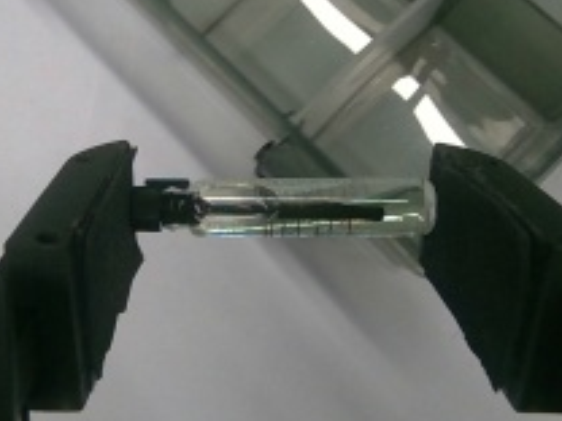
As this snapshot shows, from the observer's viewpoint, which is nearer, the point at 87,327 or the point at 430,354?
the point at 87,327

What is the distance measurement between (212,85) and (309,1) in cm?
4.1

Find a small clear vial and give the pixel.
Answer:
(298, 211)

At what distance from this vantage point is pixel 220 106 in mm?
180

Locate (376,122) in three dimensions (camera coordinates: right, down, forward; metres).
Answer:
(0.029, -0.027, 0.179)

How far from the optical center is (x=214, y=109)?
180mm

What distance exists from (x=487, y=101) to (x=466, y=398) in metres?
0.09

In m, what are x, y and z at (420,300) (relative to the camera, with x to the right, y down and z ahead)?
(0.040, 0.026, 0.176)

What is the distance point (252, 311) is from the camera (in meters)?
0.17

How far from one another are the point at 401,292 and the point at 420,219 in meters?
0.09

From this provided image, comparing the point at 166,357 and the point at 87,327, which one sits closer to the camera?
the point at 87,327

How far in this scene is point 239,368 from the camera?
0.17 m

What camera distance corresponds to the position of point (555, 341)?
7.5cm

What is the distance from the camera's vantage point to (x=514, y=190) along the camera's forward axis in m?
0.09

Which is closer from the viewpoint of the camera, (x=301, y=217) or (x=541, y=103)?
(x=301, y=217)

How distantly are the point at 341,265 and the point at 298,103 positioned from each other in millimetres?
51

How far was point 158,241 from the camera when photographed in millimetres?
175

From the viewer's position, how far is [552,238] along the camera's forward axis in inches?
2.87
